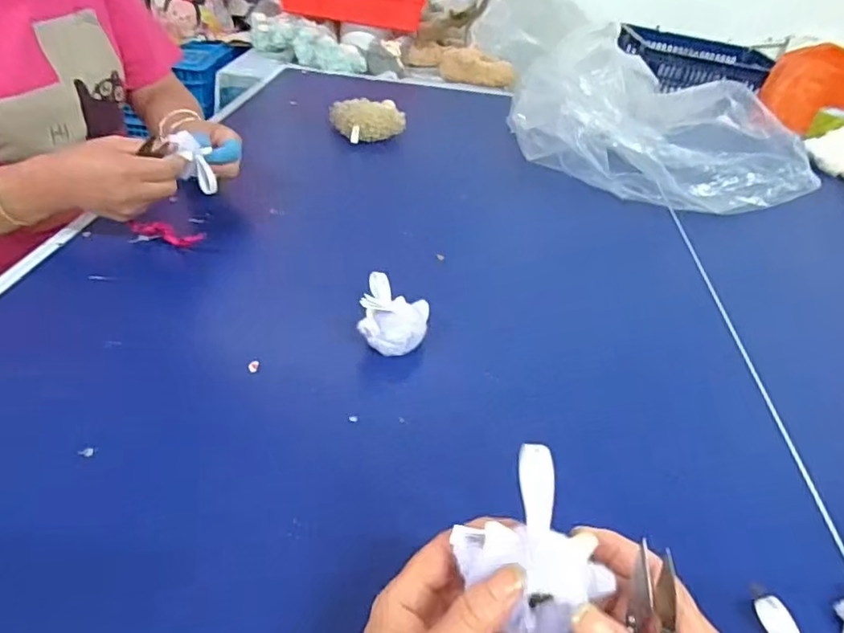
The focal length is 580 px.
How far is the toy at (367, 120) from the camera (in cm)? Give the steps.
Edge pixels: (330, 121), (406, 118)
True span ≈ 13.0 cm
Span in pixels = √((406 - 330)² + (121 - 118)²) = 76 px
Depth = focal length · true span / span in pixels = 580 · 13.0 / 76 = 99.2 cm
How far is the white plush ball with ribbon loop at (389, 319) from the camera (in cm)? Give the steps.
Edge pixels: (384, 273), (384, 356)
True span ≈ 8.2 cm
Span in pixels = 356 - 273 = 83 px
Depth = focal length · true span / span in pixels = 580 · 8.2 / 83 = 57.3 cm
